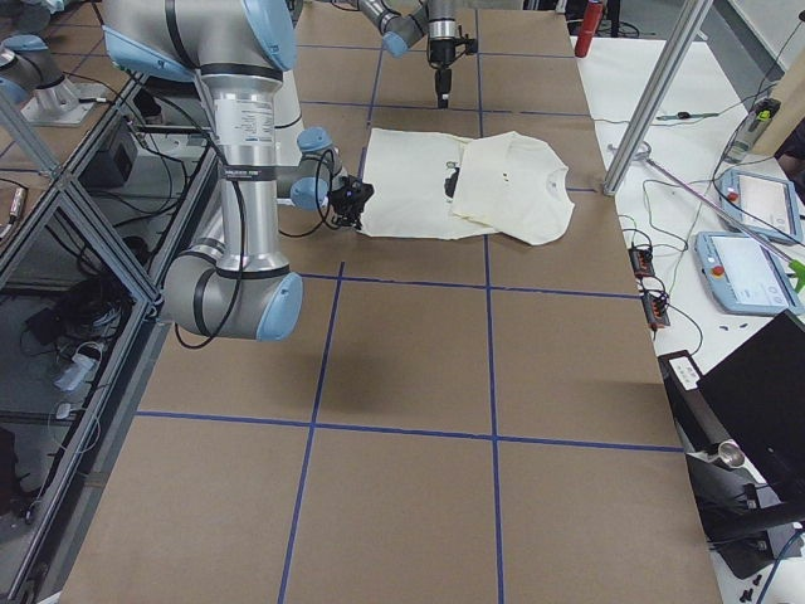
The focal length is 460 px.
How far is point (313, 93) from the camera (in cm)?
176.5
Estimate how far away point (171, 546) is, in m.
0.89
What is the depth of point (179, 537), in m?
0.90
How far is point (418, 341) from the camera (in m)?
1.15
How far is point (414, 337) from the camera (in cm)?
115.1
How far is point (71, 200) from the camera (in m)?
1.60
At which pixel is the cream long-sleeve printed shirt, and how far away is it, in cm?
(425, 184), 146.7 cm
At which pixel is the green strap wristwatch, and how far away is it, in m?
(681, 115), 1.866 m
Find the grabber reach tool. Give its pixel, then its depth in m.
(796, 269), 1.332 m
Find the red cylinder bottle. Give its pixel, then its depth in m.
(591, 20), 1.989 m
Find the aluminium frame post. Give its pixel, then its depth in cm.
(692, 22), 101.2 cm
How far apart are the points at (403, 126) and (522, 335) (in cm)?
90.1
